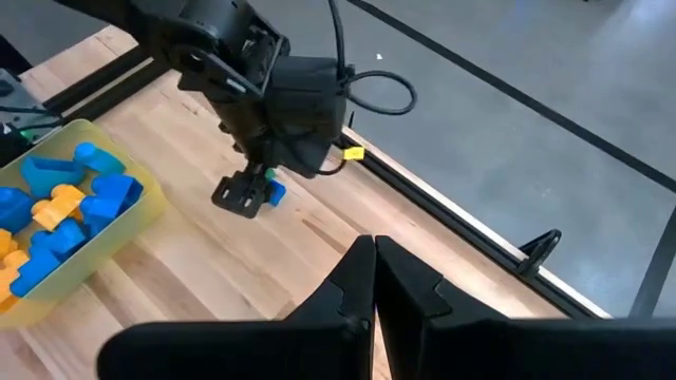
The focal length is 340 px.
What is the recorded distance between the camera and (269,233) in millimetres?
524

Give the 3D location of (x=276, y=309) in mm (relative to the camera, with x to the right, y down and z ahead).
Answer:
(-95, 164, 475)

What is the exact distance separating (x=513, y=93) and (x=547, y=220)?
762 millimetres

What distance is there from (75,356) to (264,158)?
1.186 ft

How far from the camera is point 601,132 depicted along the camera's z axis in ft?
5.896

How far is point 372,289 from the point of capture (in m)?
0.070

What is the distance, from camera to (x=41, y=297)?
42.9 cm

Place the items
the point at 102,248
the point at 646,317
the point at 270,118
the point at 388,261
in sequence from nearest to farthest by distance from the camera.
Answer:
1. the point at 388,261
2. the point at 270,118
3. the point at 102,248
4. the point at 646,317

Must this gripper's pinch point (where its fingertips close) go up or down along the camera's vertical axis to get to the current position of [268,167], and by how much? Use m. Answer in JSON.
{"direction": "up", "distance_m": 0.048}

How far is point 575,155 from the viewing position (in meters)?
1.716

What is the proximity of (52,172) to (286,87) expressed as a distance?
42.6 cm

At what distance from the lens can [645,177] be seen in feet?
5.508

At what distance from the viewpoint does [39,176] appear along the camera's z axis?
48.6cm

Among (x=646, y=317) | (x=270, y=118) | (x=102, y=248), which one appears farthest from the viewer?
(x=646, y=317)

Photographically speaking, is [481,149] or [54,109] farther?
[481,149]

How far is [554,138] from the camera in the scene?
1758 mm

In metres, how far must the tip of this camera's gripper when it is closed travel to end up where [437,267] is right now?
0.435

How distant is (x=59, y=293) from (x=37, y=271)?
0.047 metres

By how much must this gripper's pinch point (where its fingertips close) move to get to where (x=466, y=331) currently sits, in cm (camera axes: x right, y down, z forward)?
(0.5, -0.1, -6.6)

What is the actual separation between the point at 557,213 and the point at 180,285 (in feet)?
5.311

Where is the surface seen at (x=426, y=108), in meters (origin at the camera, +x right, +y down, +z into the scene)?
(0.431, -0.441, 1.810)

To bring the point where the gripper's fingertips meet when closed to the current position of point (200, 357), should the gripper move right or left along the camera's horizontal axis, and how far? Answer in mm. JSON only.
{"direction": "left", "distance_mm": 26}

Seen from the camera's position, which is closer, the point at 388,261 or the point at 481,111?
the point at 388,261

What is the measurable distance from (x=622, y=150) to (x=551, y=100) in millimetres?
429

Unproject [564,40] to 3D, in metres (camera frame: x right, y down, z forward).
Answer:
(1.371, -0.942, 2.116)

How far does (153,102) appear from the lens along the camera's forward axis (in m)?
0.625

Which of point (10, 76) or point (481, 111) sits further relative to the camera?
point (481, 111)
